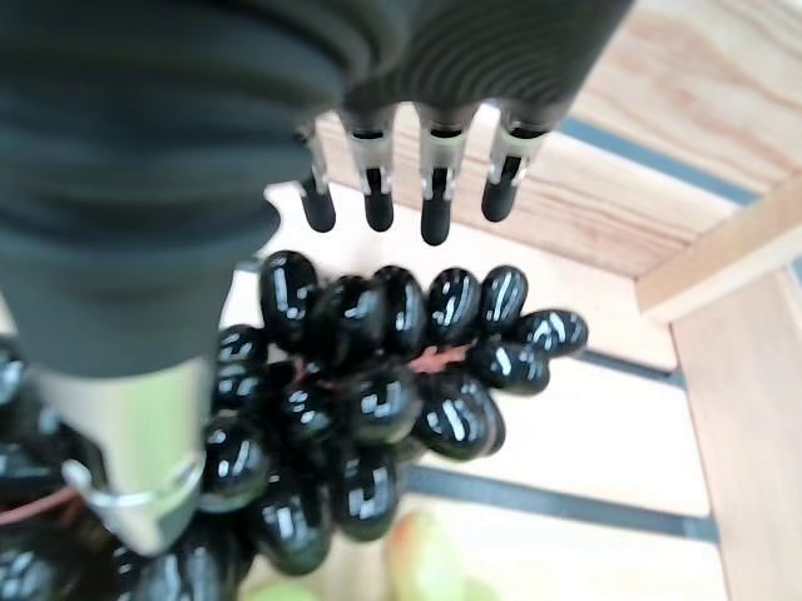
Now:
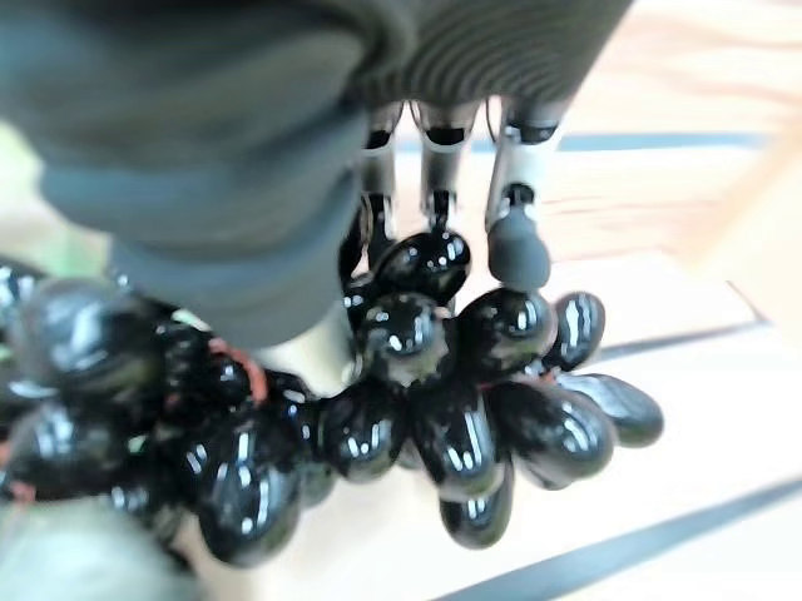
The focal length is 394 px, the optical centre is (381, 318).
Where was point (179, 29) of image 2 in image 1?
on the gripper
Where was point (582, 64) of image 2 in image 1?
on the gripper
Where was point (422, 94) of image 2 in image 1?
on the gripper
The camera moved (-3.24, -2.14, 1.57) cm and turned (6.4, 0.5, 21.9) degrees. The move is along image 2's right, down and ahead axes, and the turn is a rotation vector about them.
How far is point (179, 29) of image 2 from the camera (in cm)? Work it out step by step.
Match in image 1: it moves with the camera, so can't triangulate
Depth: about 2.9 cm
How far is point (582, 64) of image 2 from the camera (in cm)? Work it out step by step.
Match in image 1: it moves with the camera, so can't triangulate
Depth: about 5.1 cm
